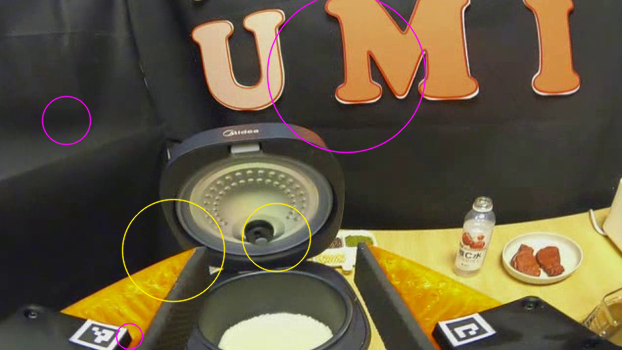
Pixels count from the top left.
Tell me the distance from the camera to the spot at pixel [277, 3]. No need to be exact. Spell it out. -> Seventy-three centimetres.
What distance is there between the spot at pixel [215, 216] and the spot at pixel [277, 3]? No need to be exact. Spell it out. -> Sixty-eight centimetres.
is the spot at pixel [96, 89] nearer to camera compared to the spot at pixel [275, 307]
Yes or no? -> No.
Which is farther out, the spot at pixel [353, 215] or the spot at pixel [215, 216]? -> The spot at pixel [353, 215].
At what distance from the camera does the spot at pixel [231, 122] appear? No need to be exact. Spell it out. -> Ninety-six centimetres.
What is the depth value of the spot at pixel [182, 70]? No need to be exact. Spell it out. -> Ninety-four centimetres.
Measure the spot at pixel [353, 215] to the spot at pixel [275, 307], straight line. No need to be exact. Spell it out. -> Forty-nine centimetres.
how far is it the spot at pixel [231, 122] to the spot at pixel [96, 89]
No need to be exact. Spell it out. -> Forty-six centimetres.
